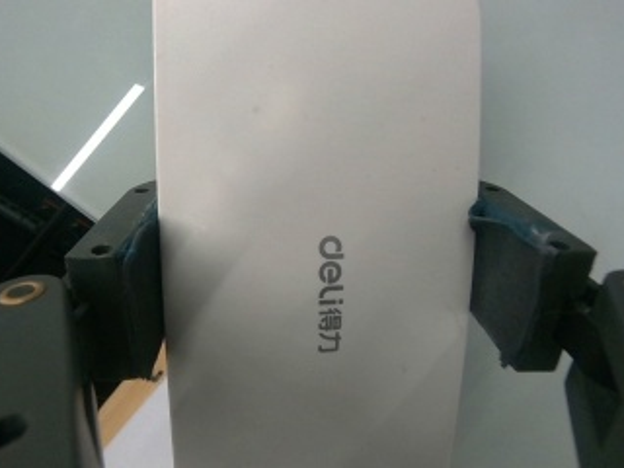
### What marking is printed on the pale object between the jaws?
It has the brand name "deli" followed by the Chinese characters "得力" in grey.

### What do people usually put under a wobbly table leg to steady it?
A folded piece of paper or card

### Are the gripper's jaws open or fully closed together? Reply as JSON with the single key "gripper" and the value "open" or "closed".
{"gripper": "open"}

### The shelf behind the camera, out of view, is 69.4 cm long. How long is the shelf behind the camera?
The shelf behind the camera is 69.4 cm long.

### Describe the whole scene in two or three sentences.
A smooth, pale object with rounded corners and a grey printed logo sits between two dark gripper jaws. Behind it is a pale grey-green surface with a bright white streak on the left. Some dark items and a bit of wood-coloured material show at the left side.

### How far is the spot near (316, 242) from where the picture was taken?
9.4 cm

